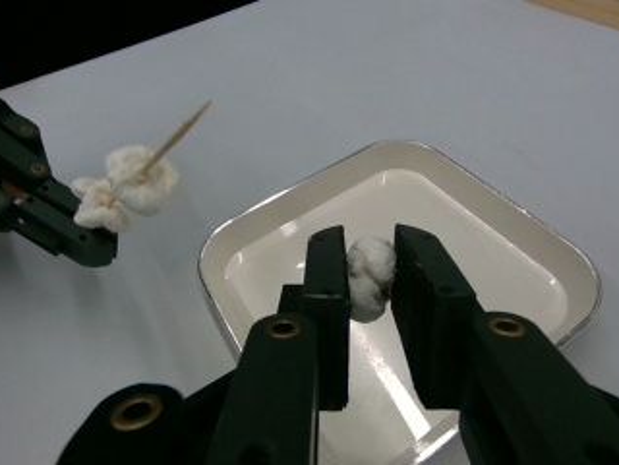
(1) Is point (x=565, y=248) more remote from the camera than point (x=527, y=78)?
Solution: no
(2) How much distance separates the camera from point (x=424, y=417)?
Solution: 16.4 cm, roughly.
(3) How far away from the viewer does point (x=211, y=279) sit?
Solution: 22.0 cm from the camera.
